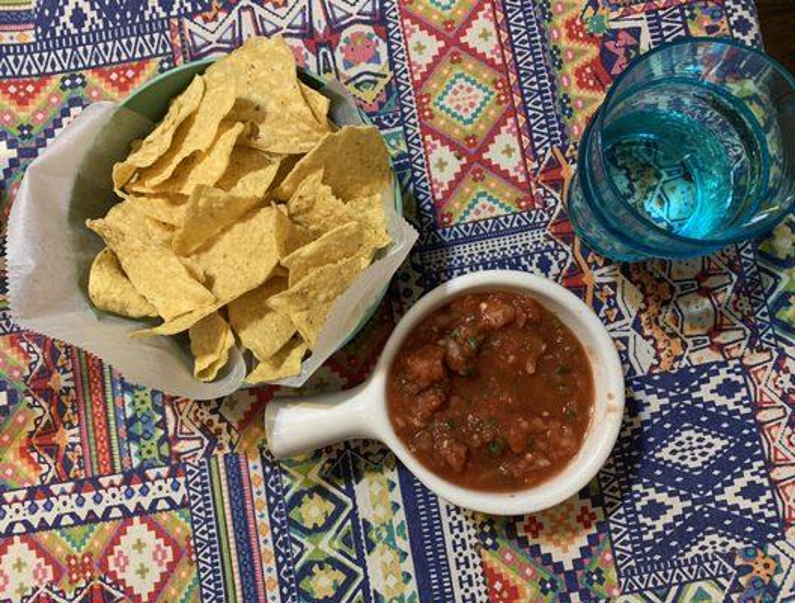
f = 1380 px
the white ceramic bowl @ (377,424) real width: 13.6cm.
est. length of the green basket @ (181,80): 18.6cm.
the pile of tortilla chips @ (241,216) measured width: 15.4cm.
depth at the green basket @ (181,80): 81.9cm.
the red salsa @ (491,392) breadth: 12.0cm.
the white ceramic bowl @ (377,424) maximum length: 21.0cm.
